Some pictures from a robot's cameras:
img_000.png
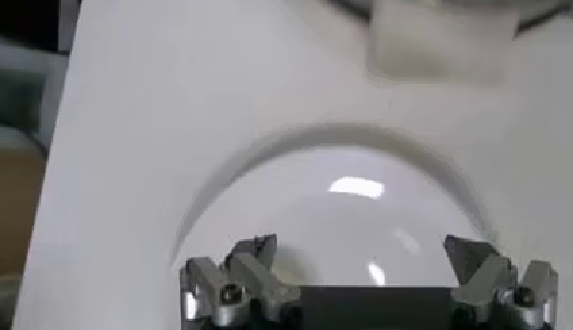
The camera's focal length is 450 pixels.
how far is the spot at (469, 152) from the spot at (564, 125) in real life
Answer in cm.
The distance is about 10.7 cm.

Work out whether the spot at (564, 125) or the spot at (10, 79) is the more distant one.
That's the spot at (10, 79).

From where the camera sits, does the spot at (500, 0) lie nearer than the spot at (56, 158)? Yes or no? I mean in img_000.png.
Yes.

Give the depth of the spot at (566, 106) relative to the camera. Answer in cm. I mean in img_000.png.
About 43.4 cm from the camera.

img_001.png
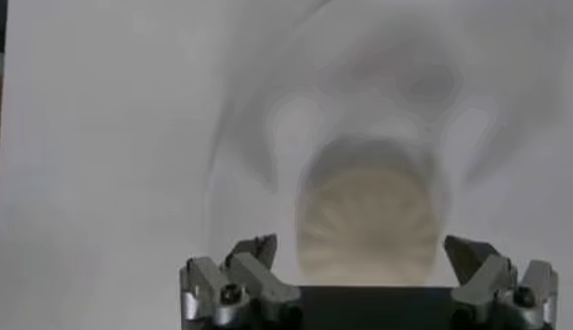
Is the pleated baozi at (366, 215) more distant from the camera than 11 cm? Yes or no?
Yes.

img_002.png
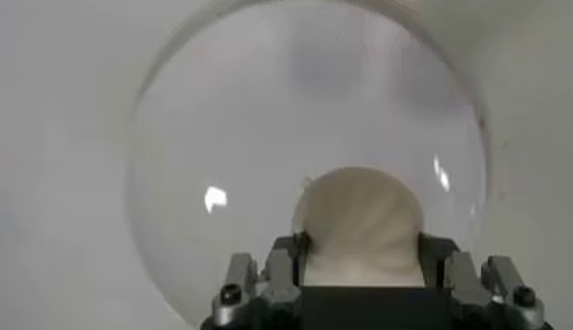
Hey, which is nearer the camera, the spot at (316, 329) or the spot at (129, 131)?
It's the spot at (316, 329).

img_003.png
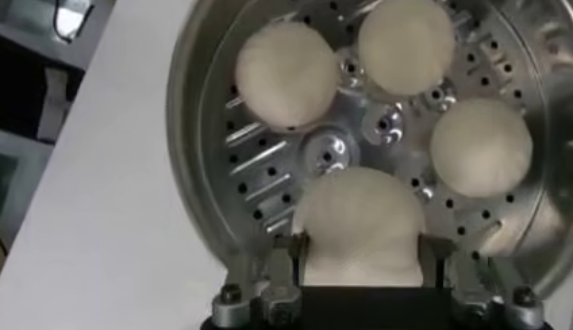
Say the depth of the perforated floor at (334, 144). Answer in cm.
About 34.3 cm.

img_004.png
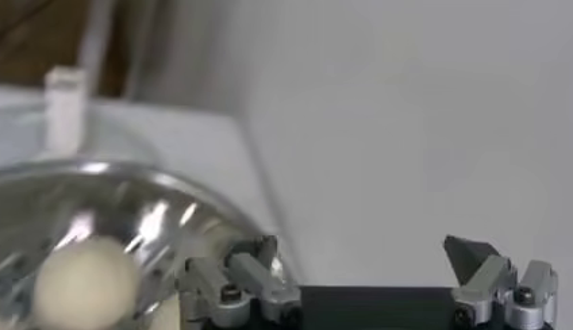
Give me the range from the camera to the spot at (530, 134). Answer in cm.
Depth: 38.8 cm.

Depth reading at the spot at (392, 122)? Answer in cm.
About 57.5 cm.

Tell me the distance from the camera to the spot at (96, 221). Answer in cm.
43.4 cm or so.

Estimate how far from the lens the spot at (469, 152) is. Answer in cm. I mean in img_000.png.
It's about 43.9 cm away.

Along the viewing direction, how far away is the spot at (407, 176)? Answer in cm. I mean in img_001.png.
25.1 cm.

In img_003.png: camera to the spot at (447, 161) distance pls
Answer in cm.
Roughly 31.6 cm from the viewpoint.

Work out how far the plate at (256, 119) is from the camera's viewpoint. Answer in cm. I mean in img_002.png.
Its depth is about 40.2 cm.

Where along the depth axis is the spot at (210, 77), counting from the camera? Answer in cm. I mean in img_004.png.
Its depth is about 105.8 cm.

